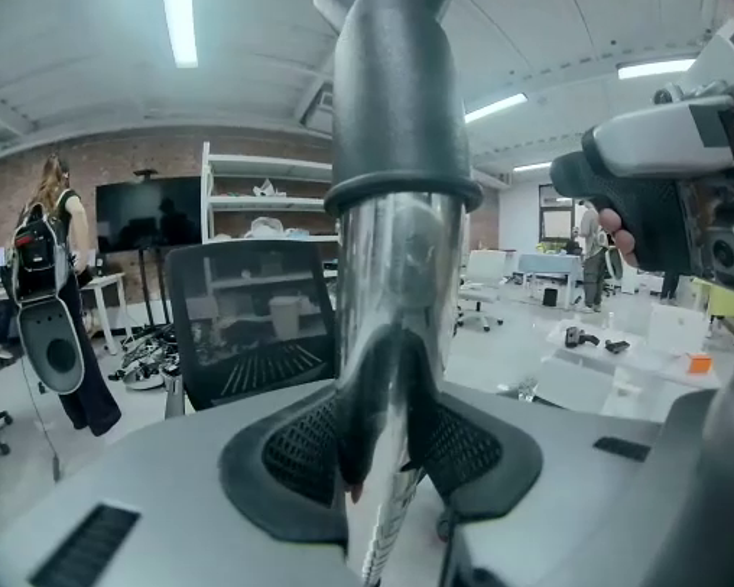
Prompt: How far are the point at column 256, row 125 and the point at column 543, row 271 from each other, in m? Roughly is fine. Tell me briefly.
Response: Looks like 5.0 metres.

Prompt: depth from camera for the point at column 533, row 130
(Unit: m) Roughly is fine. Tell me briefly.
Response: Close to 2.7 metres.

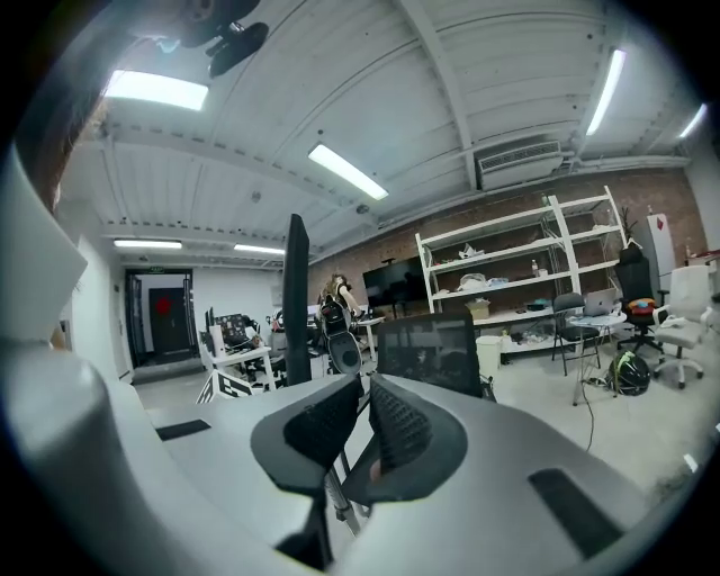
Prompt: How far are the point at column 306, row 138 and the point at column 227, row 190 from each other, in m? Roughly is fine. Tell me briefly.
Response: Looks like 1.5 metres.

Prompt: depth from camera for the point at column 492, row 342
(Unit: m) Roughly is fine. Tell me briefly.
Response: Close to 1.8 metres.

